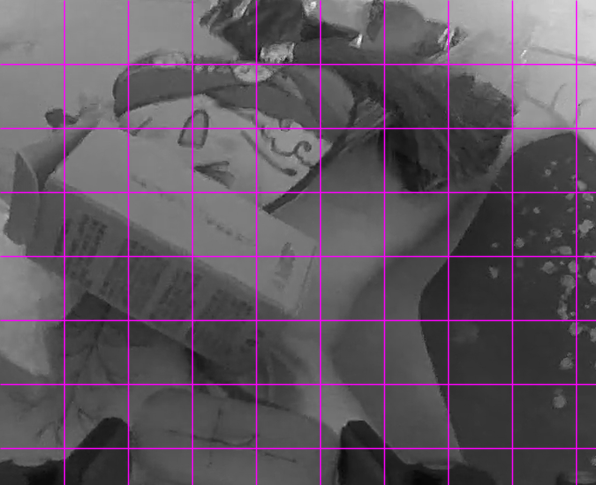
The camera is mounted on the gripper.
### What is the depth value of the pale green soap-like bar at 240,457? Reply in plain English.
From where the picture was taken, the pale green soap-like bar at 240,457 is about 0.13 meters away.

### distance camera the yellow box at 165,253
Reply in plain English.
The distance from the camera to the yellow box at 165,253 is 0.16 meters.

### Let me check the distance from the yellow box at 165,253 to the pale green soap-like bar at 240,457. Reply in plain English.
The real-world distance between the yellow box at 165,253 and the pale green soap-like bar at 240,457 is approximately 0.05 meters.

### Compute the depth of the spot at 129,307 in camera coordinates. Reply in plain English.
The depth at the spot at 129,307 is 0.17 meters.

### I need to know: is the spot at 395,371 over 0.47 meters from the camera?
No

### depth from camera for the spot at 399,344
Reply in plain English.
From the viewpoint of this photo, the spot at 399,344 is 0.20 meters away.

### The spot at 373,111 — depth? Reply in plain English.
Seen from the camera, the spot at 373,111 lies at a depth of 0.22 meters.

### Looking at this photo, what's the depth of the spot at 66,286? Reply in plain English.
Measured from the camera, the spot at 66,286 is 0.18 meters away.

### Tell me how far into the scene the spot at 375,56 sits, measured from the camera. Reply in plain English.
The spot at 375,56 has a depth from the camera of 0.21 meters.

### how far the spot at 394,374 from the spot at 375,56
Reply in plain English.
The distance of the spot at 394,374 from the spot at 375,56 is about 0.10 meters.

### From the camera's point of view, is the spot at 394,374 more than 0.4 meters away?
No

